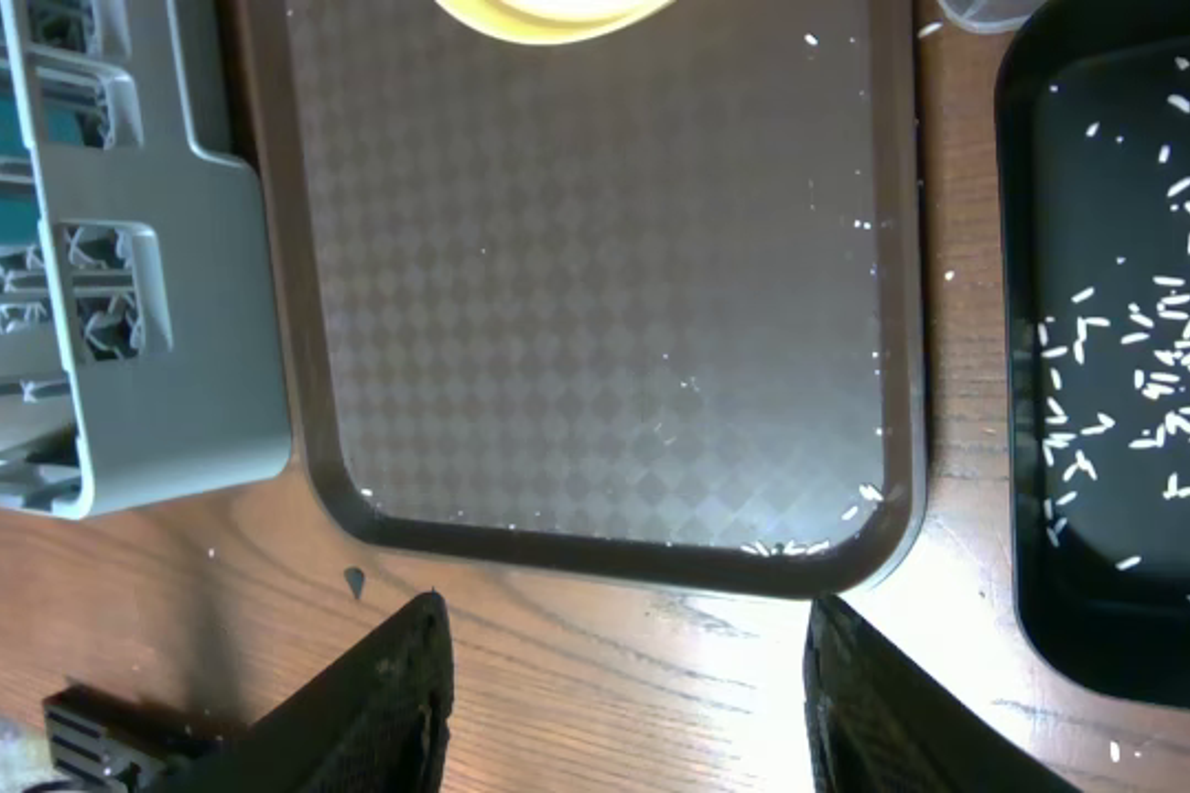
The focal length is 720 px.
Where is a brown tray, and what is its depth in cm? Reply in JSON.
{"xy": [598, 223], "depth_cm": 28.4}
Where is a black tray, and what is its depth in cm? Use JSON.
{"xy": [1113, 624], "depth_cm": 21.9}
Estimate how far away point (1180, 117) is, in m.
0.20
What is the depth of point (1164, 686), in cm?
20.1
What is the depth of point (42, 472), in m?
0.39
